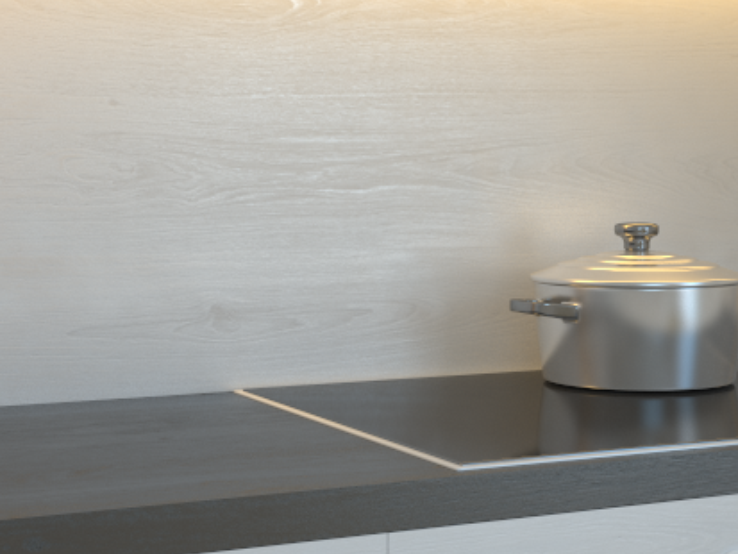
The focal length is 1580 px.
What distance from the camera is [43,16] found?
1.79 meters

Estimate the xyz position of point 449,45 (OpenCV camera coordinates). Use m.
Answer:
(0.10, -0.30, 2.01)

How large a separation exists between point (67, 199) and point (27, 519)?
66cm

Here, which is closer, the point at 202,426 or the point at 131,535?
the point at 131,535

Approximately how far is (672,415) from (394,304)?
44 cm

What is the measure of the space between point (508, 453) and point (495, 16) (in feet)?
2.49

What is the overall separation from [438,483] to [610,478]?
17 centimetres

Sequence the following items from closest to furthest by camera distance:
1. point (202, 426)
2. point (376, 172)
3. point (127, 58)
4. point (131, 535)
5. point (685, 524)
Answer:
point (131, 535)
point (685, 524)
point (202, 426)
point (127, 58)
point (376, 172)

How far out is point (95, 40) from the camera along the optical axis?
1.81 m

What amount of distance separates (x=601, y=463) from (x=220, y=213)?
644mm

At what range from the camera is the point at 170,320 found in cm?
187

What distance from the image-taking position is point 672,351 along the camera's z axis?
1.84 meters

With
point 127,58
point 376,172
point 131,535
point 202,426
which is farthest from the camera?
point 376,172

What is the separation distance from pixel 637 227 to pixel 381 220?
1.04 ft

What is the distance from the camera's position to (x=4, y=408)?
5.84ft

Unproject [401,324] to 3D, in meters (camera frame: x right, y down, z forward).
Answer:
(0.04, 0.06, 2.00)

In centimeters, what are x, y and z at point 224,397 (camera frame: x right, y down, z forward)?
(-17, 14, 186)

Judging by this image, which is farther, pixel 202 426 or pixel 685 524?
pixel 202 426

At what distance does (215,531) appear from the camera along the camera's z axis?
128 centimetres

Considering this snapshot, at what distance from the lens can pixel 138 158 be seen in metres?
1.84

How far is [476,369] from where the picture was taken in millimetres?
2051

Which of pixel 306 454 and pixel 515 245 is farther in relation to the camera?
pixel 515 245

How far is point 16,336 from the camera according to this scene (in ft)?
5.90
